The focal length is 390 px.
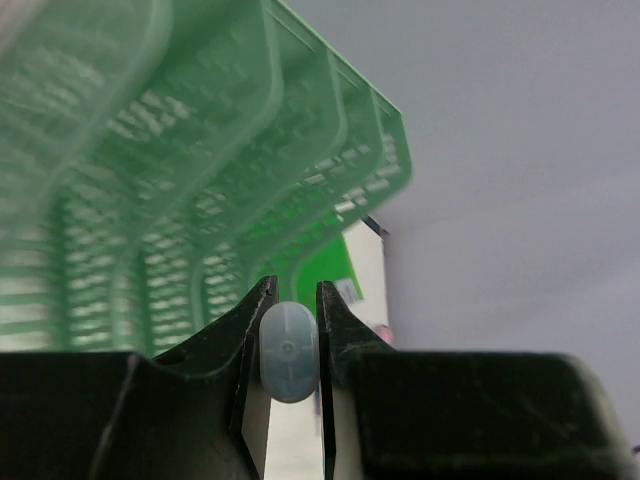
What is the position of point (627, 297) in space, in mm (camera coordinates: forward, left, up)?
(755, -612, -104)

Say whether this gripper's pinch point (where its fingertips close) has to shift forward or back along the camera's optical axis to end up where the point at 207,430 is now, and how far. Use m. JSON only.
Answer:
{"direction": "back", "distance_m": 0.093}

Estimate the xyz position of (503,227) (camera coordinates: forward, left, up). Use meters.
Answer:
(0.935, -0.457, 0.039)

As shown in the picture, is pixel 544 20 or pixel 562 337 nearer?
pixel 544 20

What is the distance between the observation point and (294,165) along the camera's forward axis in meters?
0.308

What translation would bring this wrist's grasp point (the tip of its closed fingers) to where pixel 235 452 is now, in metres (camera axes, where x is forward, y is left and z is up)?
(-0.079, 0.009, -0.021)

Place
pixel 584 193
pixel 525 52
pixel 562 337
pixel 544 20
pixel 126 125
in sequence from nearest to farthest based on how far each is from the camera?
pixel 126 125
pixel 544 20
pixel 525 52
pixel 562 337
pixel 584 193

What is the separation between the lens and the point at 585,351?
0.760 m

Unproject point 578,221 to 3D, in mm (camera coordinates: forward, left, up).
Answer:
(849, -581, 49)

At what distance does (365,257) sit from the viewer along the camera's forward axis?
0.909m

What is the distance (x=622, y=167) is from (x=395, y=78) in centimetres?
55.2

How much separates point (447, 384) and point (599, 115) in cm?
84.7

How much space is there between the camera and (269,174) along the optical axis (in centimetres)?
32.1

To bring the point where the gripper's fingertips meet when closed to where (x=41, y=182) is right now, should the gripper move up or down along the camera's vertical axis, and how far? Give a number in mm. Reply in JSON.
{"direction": "up", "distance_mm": 51}

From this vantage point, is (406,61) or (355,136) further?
(406,61)

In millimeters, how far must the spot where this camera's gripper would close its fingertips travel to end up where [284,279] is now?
355

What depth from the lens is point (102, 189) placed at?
1.333 feet

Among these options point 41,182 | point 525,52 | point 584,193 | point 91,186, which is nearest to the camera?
point 41,182

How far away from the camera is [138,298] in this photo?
0.408 m

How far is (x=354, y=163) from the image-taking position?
367mm

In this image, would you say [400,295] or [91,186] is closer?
[91,186]

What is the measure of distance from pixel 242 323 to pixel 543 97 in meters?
0.731

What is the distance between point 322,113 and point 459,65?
0.412 metres

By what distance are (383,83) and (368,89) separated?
30.8 cm

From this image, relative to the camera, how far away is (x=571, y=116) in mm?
683

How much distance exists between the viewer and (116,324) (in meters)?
0.387

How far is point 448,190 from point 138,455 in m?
0.936
